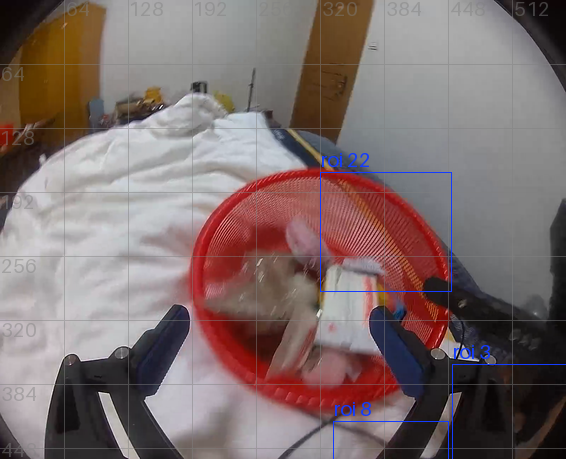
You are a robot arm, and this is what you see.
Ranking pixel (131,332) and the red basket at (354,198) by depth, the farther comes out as the red basket at (354,198).
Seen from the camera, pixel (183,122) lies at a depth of 21.0 inches.
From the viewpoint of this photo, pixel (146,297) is 8.3 inches away.
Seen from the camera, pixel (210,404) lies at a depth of 5.6 inches.
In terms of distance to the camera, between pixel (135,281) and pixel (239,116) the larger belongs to pixel (239,116).
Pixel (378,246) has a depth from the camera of 13.7 inches.
